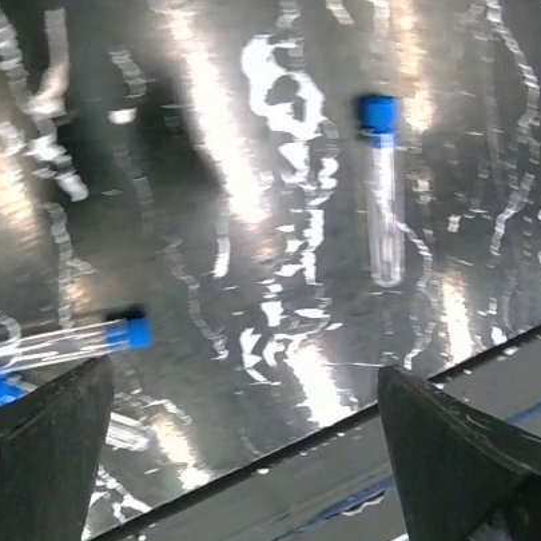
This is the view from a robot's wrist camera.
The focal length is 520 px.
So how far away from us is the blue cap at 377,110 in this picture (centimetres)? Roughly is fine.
Maybe 21 cm.
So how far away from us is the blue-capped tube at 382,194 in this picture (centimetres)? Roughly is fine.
Maybe 24 cm.
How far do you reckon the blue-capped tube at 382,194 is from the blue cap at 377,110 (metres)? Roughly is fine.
Roughly 0.04 m.
